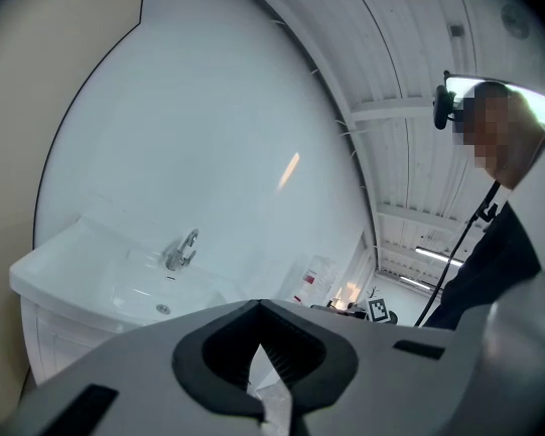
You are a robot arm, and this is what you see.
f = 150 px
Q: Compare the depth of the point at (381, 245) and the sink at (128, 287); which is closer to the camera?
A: the sink at (128, 287)
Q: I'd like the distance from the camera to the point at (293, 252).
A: 144.0 centimeters
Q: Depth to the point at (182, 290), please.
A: 66.1 centimeters
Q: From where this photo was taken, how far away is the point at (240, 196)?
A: 95.2 centimeters
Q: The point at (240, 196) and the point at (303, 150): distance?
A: 73.1 centimeters
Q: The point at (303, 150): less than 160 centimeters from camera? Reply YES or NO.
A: YES
